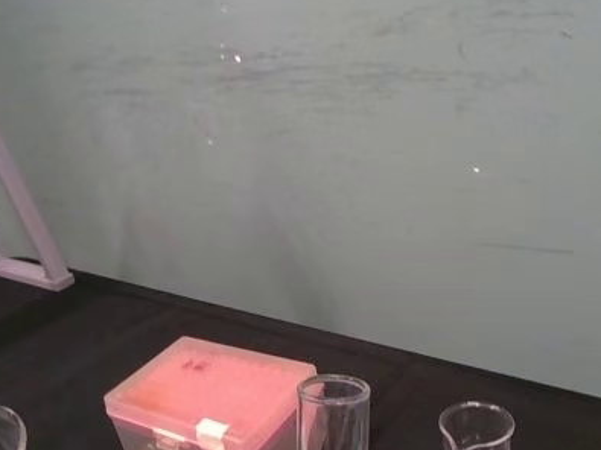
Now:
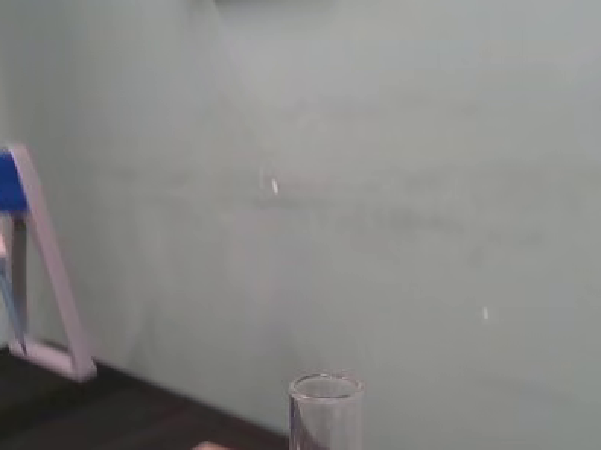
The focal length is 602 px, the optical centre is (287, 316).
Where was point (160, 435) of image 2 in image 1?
[142, 336]
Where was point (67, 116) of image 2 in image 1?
[5, 10]
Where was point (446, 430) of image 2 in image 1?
[444, 301]
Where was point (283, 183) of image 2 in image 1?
[247, 54]
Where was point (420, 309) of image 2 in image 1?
[407, 175]
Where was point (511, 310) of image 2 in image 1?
[504, 164]
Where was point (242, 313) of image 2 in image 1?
[222, 206]
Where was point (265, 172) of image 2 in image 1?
[225, 44]
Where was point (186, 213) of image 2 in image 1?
[148, 104]
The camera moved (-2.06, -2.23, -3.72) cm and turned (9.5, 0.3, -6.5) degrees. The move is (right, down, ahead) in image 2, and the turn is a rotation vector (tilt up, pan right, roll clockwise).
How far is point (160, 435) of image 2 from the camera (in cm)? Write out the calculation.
Match in image 1: (142, 336)
Lens distortion: small
With the camera's turn undone = (142, 336) rotated by (-9.5, -0.3, 6.5) degrees = (129, 420)
Parallax in x = 129 - 160 = -31 px
Pixels from centre = 129 - 287 = -158 px
Depth = (focal length · move right - pixels from centre · move ahead) / parallax = (602 · (-2.06) - (-158) · (-3.72)) / (-31) = (-1240.12 - 587.76) / (-31) = -1827.88 / (-31) = 59.0 cm
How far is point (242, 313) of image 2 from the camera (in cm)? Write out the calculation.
Match in image 1: (222, 206)
Lens distortion: small
With the camera's turn undone = (222, 206) rotated by (-9.5, -0.3, 6.5) degrees = (227, 300)
Parallax in x = 227 - 242 = -15 px
Pixels from centre = 227 - 287 = -60 px
Depth = (focal length · move right - pixels from centre · move ahead) / parallax = (602 · (-2.06) - (-60) · (-3.72)) / (-15) = (-1240.12 - 223.2) / (-15) = -1463.32 / (-15) = 97.6 cm
